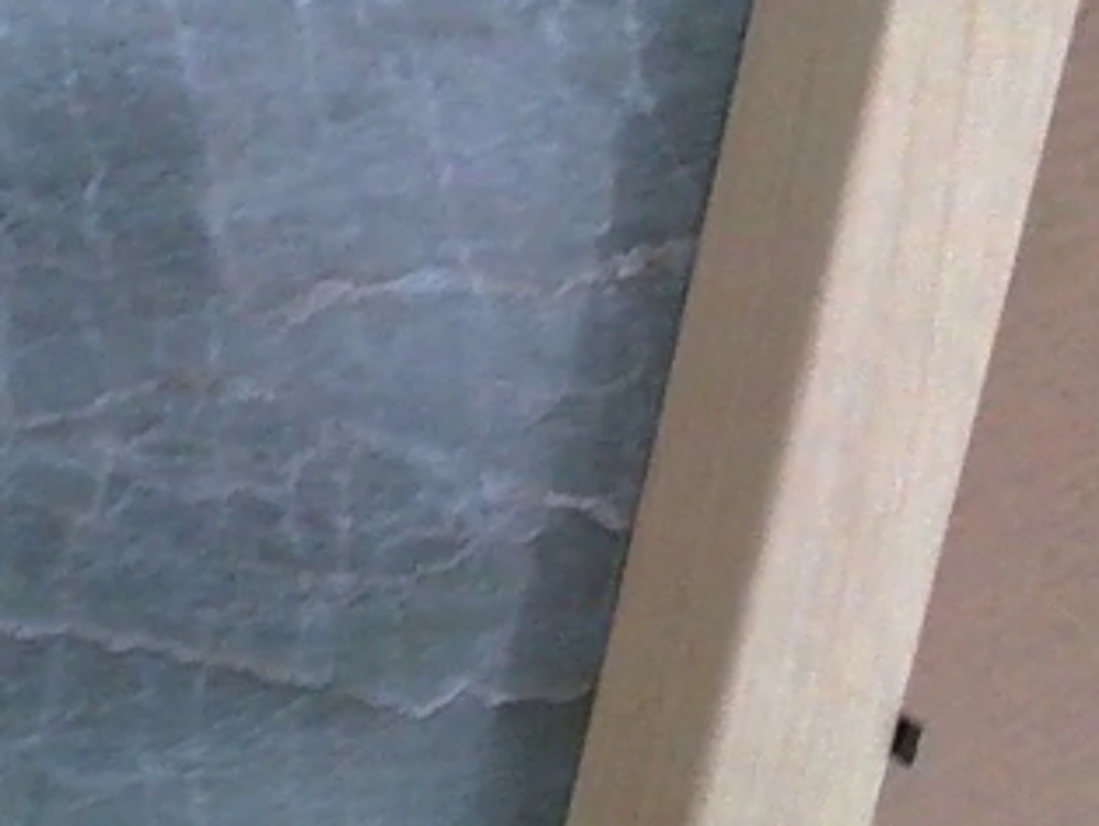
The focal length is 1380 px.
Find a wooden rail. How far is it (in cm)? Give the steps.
Position in the image: (876, 334)
Edges: (678, 363), (967, 437)
Apparent span = √((967 − 678)² + (437 − 363)²) = 298 px
True span ≈ 2.8 cm
Depth = focal length × true span ÷ apparent span = 1380 × 2.8 ÷ 298 = 13.0 cm
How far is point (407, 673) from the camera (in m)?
0.141
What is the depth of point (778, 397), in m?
0.125
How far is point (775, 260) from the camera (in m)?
0.129
